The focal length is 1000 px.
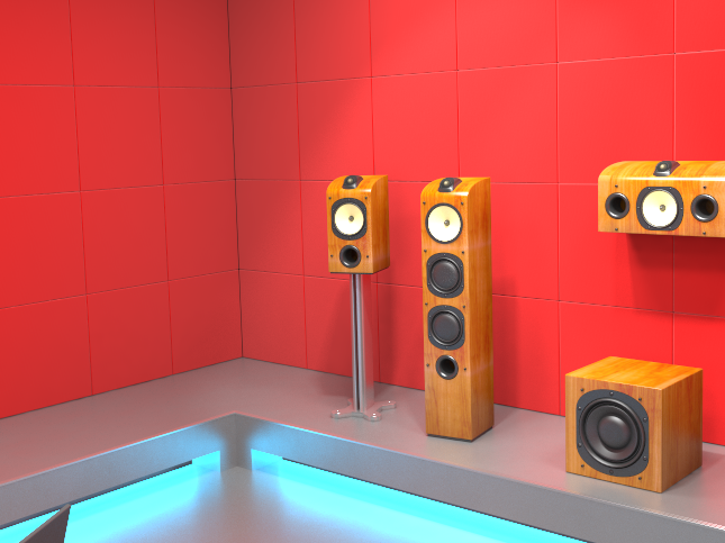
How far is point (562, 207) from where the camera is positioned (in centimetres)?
419

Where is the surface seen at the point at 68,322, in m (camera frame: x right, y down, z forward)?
(-1.40, 0.24, 4.73)

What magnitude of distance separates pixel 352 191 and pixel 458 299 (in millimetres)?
676

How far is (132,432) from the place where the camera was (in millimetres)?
4248

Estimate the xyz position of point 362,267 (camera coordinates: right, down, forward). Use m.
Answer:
(0.00, -0.02, 4.25)

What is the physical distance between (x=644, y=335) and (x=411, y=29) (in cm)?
173

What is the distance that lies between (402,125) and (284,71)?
0.82 m

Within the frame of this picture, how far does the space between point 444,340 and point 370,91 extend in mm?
1417

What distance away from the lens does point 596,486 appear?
3486mm

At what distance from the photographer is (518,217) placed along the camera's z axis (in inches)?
171

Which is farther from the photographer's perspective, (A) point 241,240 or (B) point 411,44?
(A) point 241,240

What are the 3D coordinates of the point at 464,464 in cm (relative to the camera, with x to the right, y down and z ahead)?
(38, 72, 373)

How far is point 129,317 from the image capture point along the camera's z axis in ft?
16.4

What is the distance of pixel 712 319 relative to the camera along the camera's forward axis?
384 cm

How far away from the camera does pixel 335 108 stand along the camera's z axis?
194 inches

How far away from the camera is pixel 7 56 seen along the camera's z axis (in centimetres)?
439

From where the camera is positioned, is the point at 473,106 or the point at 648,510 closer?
the point at 648,510

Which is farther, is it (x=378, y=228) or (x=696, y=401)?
(x=378, y=228)

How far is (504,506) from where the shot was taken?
3611 millimetres

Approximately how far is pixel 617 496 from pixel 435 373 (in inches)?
36.2

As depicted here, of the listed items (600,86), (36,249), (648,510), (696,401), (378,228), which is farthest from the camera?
(36,249)

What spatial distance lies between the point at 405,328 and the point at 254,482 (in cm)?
105

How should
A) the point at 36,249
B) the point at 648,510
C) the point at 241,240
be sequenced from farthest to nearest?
the point at 241,240 > the point at 36,249 > the point at 648,510
